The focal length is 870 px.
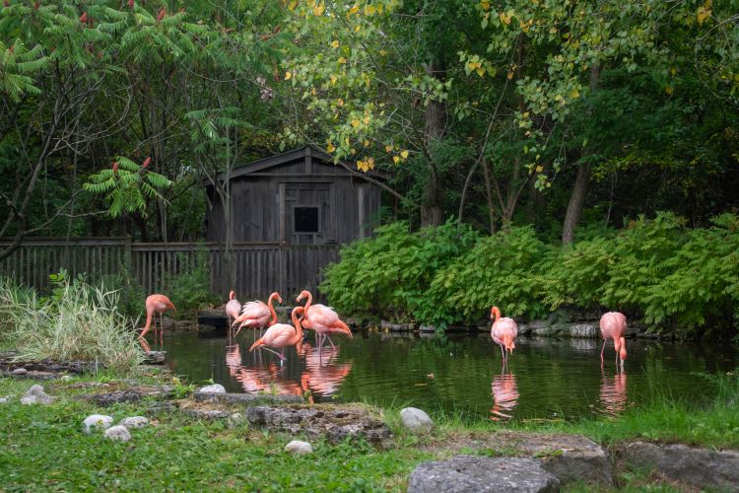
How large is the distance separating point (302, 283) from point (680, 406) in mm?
15651

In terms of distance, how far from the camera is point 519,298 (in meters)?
17.5

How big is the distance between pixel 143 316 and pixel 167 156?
699cm

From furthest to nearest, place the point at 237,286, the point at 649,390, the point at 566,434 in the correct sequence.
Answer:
the point at 237,286 > the point at 649,390 > the point at 566,434

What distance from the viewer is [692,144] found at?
19.2 metres

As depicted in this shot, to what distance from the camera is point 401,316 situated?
1934 centimetres

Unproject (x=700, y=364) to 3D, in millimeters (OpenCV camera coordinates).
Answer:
(4622, 1646, 12219)

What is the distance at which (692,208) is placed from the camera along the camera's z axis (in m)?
21.7

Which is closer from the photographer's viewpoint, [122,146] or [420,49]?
[420,49]

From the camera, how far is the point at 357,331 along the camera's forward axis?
62.4ft

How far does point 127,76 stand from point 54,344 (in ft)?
37.5

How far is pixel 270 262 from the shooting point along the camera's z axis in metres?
22.3

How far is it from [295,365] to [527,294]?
630 cm

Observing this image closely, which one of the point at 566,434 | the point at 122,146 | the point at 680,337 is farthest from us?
the point at 122,146

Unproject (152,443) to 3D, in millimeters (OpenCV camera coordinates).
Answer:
(-1464, 1325, 5891)

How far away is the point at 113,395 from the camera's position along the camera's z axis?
763 cm

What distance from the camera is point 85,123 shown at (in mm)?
24422

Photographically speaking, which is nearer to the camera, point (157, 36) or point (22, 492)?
point (22, 492)

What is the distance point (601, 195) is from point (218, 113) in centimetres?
1059

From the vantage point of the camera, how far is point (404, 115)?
71.5ft

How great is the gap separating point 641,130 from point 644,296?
359 centimetres

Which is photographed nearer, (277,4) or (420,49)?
(420,49)

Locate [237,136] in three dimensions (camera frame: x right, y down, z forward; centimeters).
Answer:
(-389, -325, 2583)
